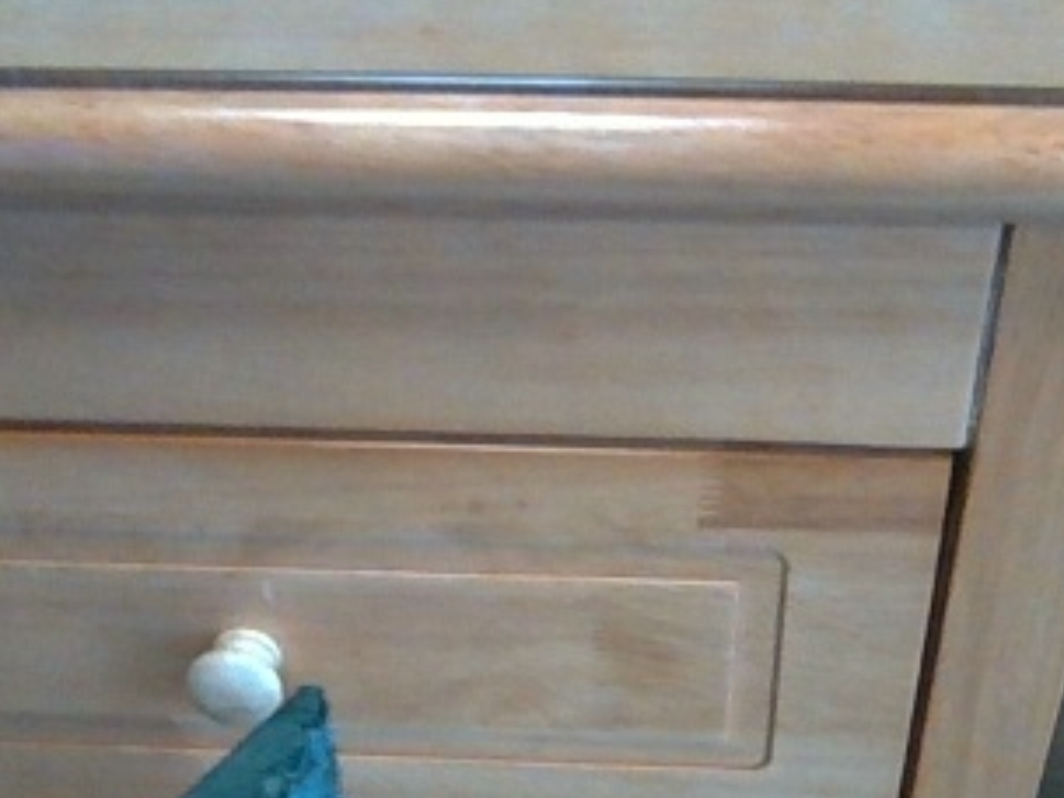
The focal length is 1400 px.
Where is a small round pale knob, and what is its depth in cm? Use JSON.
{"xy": [236, 680], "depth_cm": 37.1}
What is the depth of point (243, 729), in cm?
40.9
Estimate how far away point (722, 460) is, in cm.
34.6
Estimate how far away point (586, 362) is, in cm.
32.9
